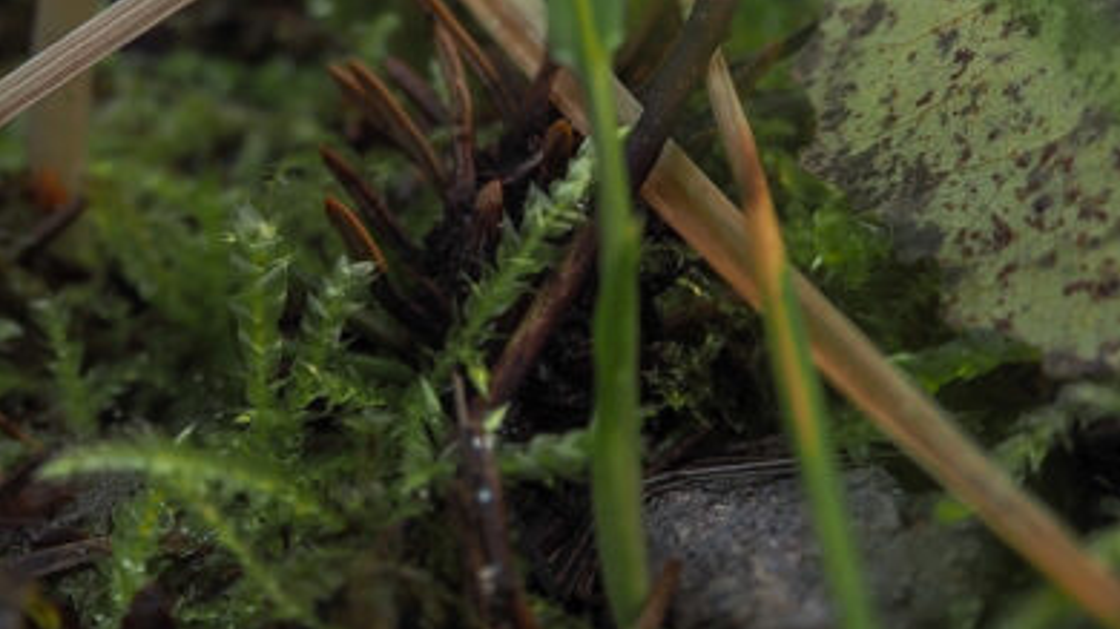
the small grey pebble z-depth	12.0 centimetres.
